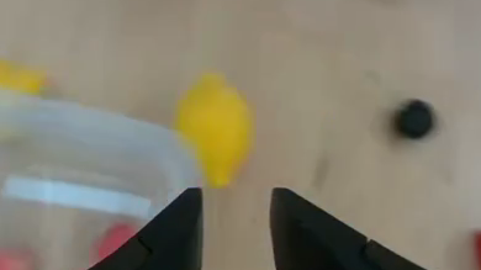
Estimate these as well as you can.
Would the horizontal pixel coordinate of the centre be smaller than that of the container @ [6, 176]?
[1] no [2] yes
1
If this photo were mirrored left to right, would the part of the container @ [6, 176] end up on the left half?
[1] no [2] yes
1
